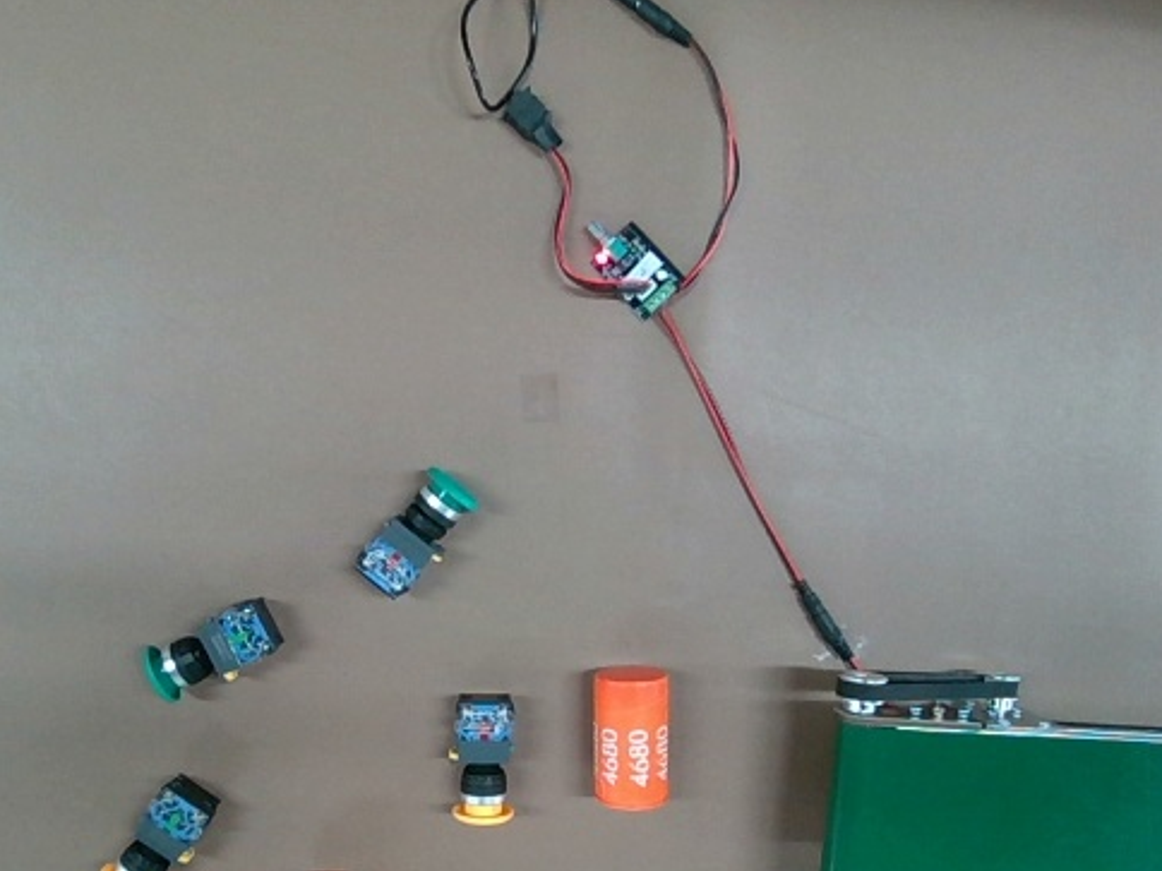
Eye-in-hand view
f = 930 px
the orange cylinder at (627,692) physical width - 0.045 meters
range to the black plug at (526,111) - 0.546 meters
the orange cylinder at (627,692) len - 0.086 meters
